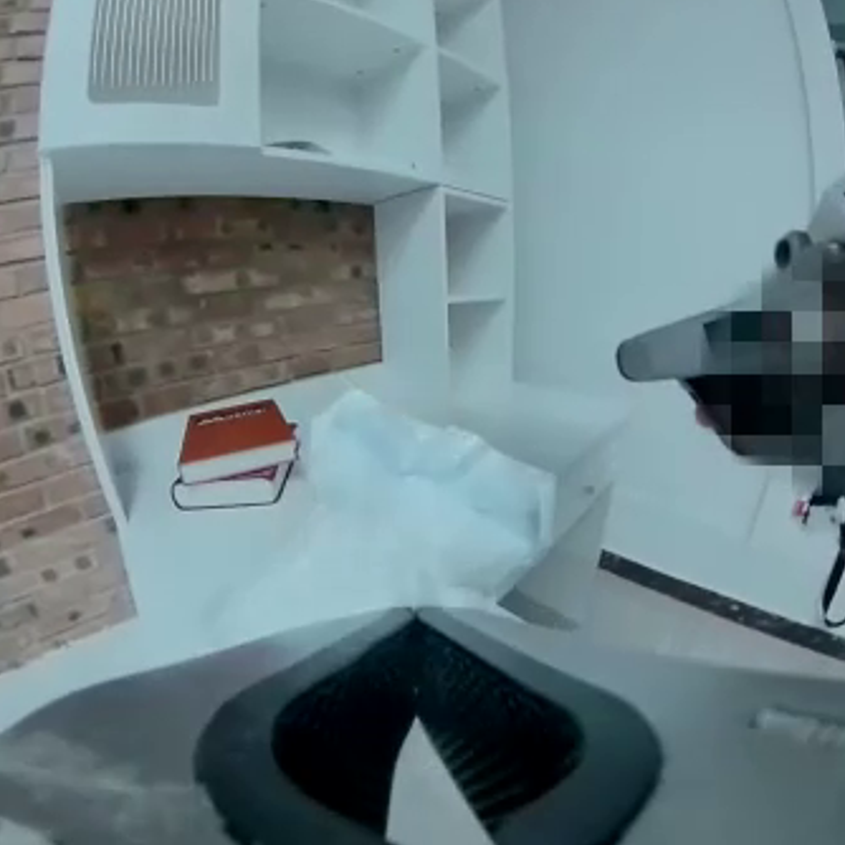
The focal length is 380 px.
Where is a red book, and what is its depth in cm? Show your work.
Position in the image: (236, 438)
Opposite edges: (180, 452), (291, 427)
Apparent size = √((291 - 180)² + (452 - 427)²) = 114 px
Actual size ≈ 17.3 cm
Distance from the camera = focal length · actual size / apparent size = 380 · 17.3 / 114 = 57.7 cm
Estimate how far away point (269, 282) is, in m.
0.851
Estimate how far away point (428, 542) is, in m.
0.115
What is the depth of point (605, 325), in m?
1.088
